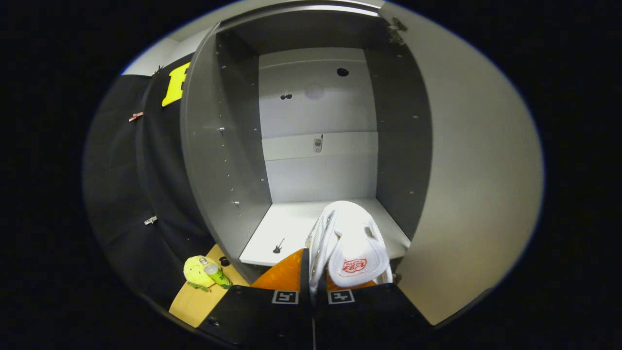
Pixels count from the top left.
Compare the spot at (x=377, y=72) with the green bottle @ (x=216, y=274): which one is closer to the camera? spot at (x=377, y=72)
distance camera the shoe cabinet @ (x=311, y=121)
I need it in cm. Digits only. 42.4
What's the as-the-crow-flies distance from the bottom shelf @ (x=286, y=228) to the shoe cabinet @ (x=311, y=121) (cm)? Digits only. 33.8
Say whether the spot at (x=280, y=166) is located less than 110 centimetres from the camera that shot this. Yes
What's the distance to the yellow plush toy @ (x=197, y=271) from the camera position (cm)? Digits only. 39.1
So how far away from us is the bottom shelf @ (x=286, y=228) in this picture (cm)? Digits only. 37.1
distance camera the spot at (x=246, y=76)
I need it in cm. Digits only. 31.1
